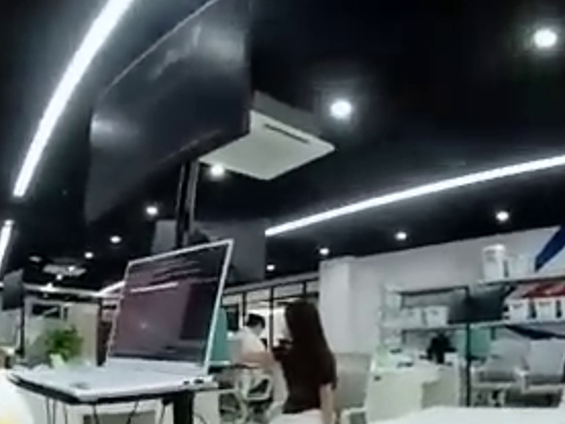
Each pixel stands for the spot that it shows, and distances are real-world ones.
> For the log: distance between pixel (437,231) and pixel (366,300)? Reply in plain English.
Around 1.36 m, point to point.
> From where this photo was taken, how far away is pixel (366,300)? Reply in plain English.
Estimated at 5.63 m.
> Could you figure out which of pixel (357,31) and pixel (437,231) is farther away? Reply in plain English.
Pixel (437,231) sits farther back.
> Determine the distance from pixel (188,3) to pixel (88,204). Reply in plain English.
1.95 m or so.
